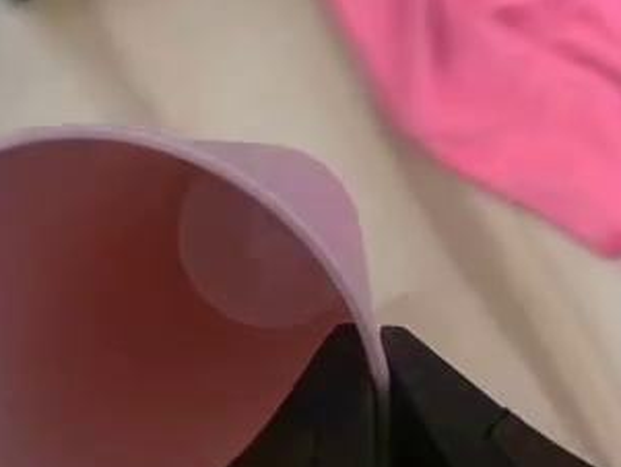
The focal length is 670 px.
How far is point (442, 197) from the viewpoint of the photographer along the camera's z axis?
40.1 cm

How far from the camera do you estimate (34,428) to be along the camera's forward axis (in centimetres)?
12.3

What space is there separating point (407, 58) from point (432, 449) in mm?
343

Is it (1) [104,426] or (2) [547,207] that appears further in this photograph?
(2) [547,207]

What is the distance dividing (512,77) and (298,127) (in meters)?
0.128

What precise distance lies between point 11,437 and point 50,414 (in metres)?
0.010

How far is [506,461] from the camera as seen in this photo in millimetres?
63

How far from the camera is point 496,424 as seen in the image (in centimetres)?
7.1

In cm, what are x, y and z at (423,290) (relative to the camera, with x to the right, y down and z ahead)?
(6.8, 3.4, 39.8)

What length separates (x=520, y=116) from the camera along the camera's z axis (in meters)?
0.389

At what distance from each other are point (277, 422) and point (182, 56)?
36.3cm

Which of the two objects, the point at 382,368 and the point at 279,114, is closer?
the point at 382,368

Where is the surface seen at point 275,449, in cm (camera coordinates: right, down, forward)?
(-0.3, 2.1, 6.5)

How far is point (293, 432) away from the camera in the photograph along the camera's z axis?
0.069 meters

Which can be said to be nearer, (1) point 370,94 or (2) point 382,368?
(2) point 382,368

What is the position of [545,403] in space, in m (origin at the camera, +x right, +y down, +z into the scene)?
(0.140, 0.102, 0.395)

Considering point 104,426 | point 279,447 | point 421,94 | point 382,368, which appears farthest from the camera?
point 421,94

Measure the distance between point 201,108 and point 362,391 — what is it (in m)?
0.344

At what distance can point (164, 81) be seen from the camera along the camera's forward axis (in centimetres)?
40.3

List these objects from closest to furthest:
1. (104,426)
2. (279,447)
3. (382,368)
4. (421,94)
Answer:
(279,447) → (382,368) → (104,426) → (421,94)

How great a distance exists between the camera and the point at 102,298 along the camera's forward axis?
149 mm

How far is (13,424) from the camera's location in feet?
0.392

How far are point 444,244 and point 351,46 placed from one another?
0.433 ft
